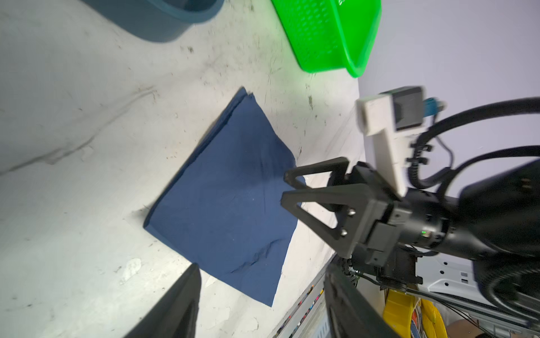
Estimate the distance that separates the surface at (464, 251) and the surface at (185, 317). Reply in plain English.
The segment joining the surface at (464, 251) and the surface at (185, 317) has a length of 9.8 in.
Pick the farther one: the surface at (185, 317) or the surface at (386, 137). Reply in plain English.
Comparing the surface at (386, 137) and the surface at (185, 317), the more distant object is the surface at (386, 137).
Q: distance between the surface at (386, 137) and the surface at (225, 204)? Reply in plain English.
The direct distance between the surface at (386, 137) and the surface at (225, 204) works out to 7.0 in.
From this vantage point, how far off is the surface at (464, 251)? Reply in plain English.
Along the camera's viewing axis, the surface at (464, 251) is 7.2 in out.
